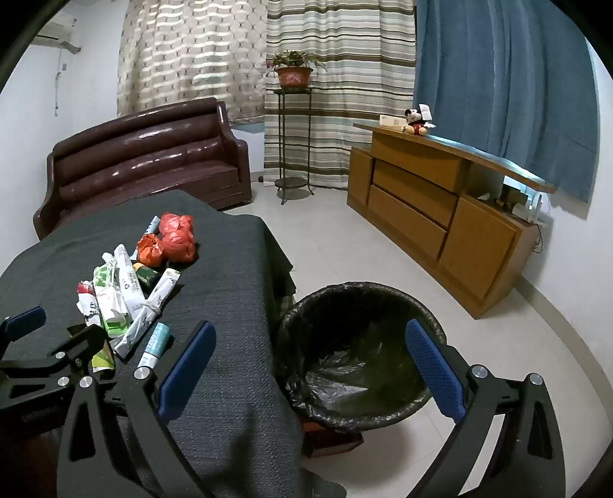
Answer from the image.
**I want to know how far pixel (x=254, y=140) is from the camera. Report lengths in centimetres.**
212.1 centimetres

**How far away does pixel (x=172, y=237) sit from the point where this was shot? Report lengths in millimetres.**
249 millimetres

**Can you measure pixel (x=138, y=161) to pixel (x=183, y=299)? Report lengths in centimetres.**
208.9 centimetres

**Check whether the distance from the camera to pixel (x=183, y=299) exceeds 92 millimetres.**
Yes

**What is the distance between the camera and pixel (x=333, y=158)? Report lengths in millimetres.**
2005 millimetres

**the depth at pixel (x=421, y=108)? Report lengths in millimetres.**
1102 millimetres

